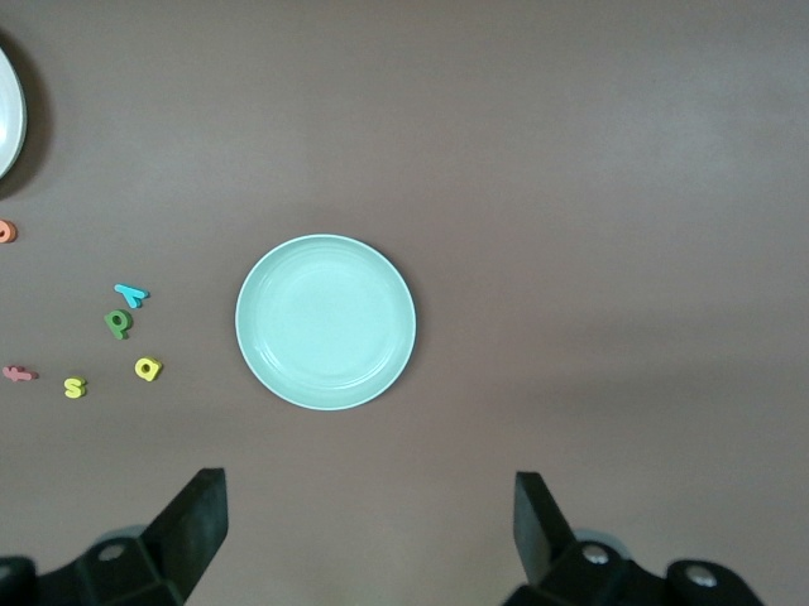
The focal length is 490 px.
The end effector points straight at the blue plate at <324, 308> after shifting 8.0 cm to the left and 0.9 cm up.
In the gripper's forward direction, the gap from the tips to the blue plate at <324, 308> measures 39.9 cm.
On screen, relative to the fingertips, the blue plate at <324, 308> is higher.
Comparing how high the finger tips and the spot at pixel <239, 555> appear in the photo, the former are higher.
